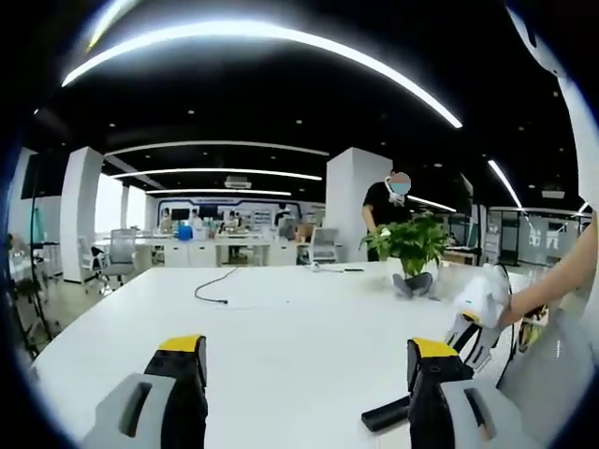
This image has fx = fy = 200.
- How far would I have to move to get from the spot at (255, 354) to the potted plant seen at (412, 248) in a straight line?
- around 0.674m
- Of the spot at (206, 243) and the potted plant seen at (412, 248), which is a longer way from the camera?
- the spot at (206, 243)
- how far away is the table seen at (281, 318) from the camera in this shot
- around 0.500m
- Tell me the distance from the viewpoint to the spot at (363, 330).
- around 0.438m
